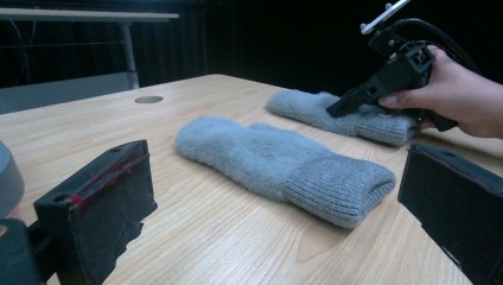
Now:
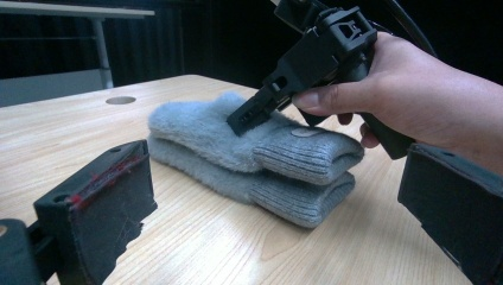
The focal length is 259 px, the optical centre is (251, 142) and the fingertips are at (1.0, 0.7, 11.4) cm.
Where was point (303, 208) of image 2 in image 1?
[342, 206]
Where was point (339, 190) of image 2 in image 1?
[379, 189]
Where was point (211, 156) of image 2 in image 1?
[243, 152]
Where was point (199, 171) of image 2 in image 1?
[230, 167]
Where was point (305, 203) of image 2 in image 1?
[345, 201]
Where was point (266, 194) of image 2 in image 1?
[301, 191]
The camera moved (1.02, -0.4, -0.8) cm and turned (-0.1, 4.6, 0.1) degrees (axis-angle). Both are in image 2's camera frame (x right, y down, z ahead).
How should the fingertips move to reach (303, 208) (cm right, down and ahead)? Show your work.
Same point in image 1: (342, 206)
Lens distortion: small, but the parallax is too slight for a reliable depth
Estimated depth ≈ 19.3 cm
Right of the camera = (x - centre x) · depth / focal length = (303 - 251) · 19.3 / 259 = 3.9 cm
Down from the camera = (y - centre y) · depth / focal length = (208 - 142) · 19.3 / 259 = 4.9 cm
Offset = (right, down, depth) - fingertips = (3.9, 4.9, 19.3) - (1.0, 0.7, 11.4) = (2.9, 4.2, 7.9) cm
Would the fingertips close on that exact spot? no
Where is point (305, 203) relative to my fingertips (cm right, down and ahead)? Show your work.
Same point in image 1: (345, 201)
Lens distortion: small
With the camera's turn undone = (345, 201) rotated by (0.1, -4.6, -0.1) degrees = (322, 199)
Shift in x = 322 - 305 = 17 px
Pixels from centre = 322 - 251 = 71 px
Depth = (focal length · move right - pixels from centre · move ahead) / shift = (259 · 1.02 - 71 · (-0.8)) / 17 = (264.18 - (-56.8)) / 17 = 320.98 / 17 = 18.9 cm
Right of the camera = (x - centre x) · depth / focal length = (305 - 251) · 18.9 / 259 = 3.9 cm
Down from the camera = (y - centre y) · depth / focal length = (203 - 142) · 18.9 / 259 = 4.5 cm
Offset = (right, down, depth) - fingertips = (3.9, 4.5, 18.9) - (1.0, 0.7, 11.4) = (2.9, 3.8, 7.5) cm
Would the fingertips close on that exact spot? no
